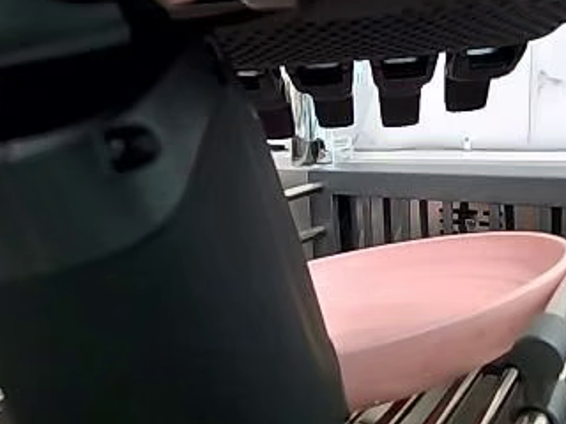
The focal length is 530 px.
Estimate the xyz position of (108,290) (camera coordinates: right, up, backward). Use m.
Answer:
(-0.016, -0.007, -0.052)

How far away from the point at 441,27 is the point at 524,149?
39.2 centimetres

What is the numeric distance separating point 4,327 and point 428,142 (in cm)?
45.6

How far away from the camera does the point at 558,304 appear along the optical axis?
0.161 m

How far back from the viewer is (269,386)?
0.201 feet

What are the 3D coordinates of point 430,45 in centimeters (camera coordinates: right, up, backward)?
(2.2, 2.5, -7.7)

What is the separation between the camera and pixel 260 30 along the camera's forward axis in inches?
2.61

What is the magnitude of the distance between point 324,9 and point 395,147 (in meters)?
0.449

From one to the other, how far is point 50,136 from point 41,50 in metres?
0.011

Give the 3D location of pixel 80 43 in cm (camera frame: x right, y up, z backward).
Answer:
(-2.0, 1.7, -5.6)

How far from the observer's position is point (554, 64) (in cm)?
39.0

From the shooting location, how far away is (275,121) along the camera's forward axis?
139 mm

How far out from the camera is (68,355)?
5.4 centimetres

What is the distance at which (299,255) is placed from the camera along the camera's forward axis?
7.2cm

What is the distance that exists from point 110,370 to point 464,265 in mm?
235

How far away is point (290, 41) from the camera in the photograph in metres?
0.071

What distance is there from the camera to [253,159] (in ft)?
0.208
